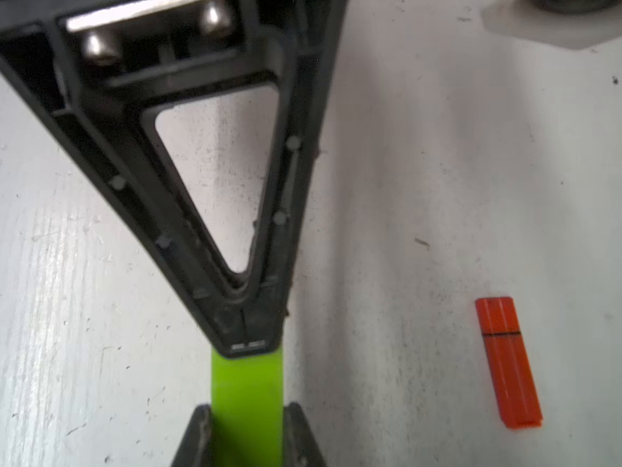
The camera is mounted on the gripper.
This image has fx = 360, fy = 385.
> How far does the camera sit from the spot at pixel (359, 255)?
(A) 197 mm
(B) 124 mm
(C) 78 mm
(D) 313 mm
A
> How far does the camera sit from the spot at pixel (327, 82)?
(A) 29 mm
(B) 65 mm
(C) 44 mm
B
> How far does the camera sit from the spot at pixel (458, 464)?
(A) 292 mm
(B) 183 mm
(C) 71 mm
(D) 114 mm
B
> How far does the camera sit from the spot at pixel (12, 198)?
(A) 315 mm
(B) 155 mm
B
> How far does the camera sit from the spot at pixel (212, 309)?
(A) 82 mm
(B) 172 mm
A
> How far does the camera sit from the spot at pixel (102, 124)?
(A) 104 mm
(B) 287 mm
(C) 172 mm
(D) 62 mm
D
